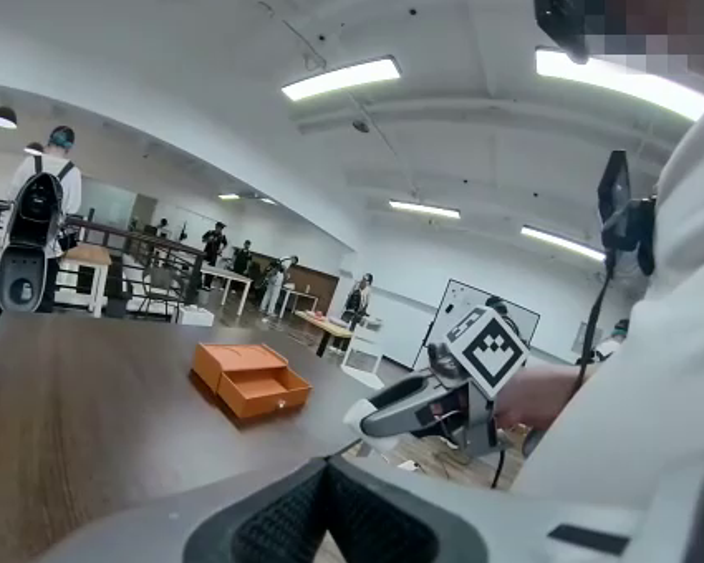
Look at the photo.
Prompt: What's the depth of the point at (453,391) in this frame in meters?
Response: About 0.24 metres

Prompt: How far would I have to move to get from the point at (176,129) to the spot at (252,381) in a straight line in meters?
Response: About 3.67 metres

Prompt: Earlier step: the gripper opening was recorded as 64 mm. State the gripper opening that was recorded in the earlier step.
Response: 64 mm

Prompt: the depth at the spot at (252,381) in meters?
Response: About 0.65 metres

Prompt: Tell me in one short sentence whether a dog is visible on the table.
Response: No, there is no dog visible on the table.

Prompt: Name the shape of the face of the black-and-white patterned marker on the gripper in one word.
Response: Square

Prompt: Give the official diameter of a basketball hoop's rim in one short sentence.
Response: A standard basketball hoop's rim is 18 inches, or about 46 cm, in diameter.

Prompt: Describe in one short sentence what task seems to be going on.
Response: Someone seems to be using hand-held grippers to open or close a small orange drawer box on a table.

